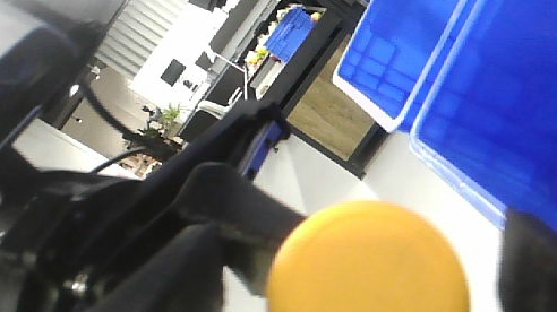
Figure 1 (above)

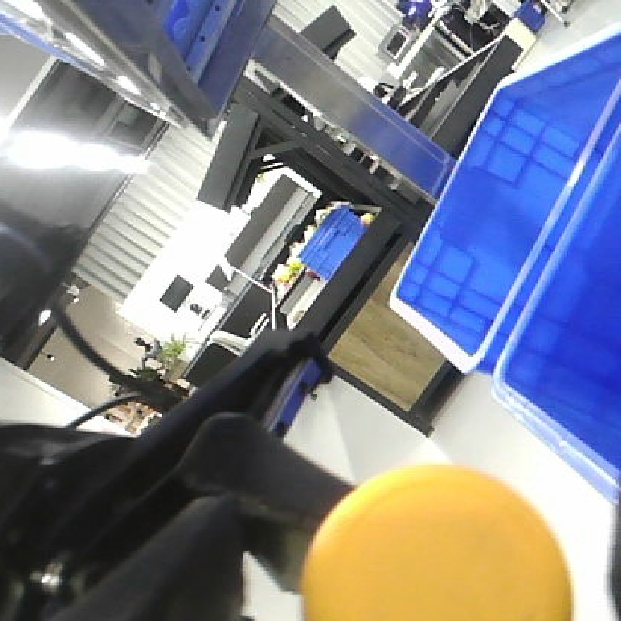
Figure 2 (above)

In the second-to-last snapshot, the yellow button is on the right.
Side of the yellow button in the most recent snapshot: right.
